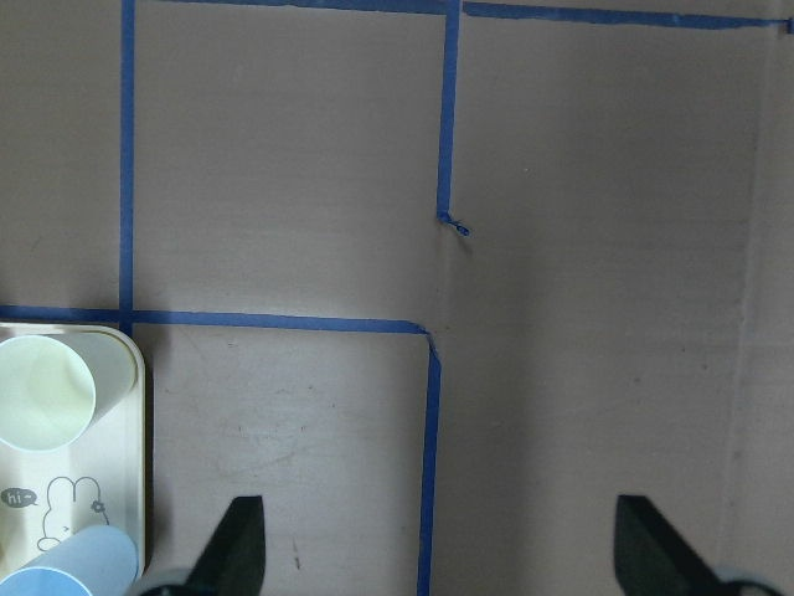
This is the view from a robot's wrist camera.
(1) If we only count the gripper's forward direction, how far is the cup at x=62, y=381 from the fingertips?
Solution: 11.2 inches
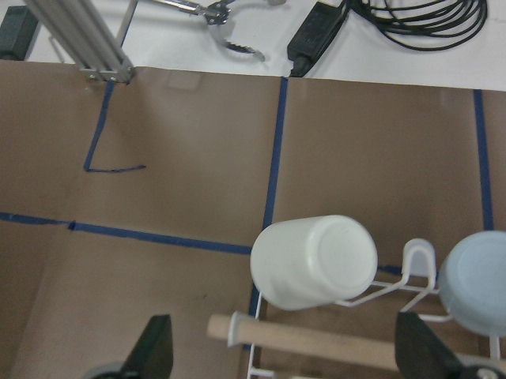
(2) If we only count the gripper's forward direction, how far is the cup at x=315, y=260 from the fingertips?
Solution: 3.5 inches
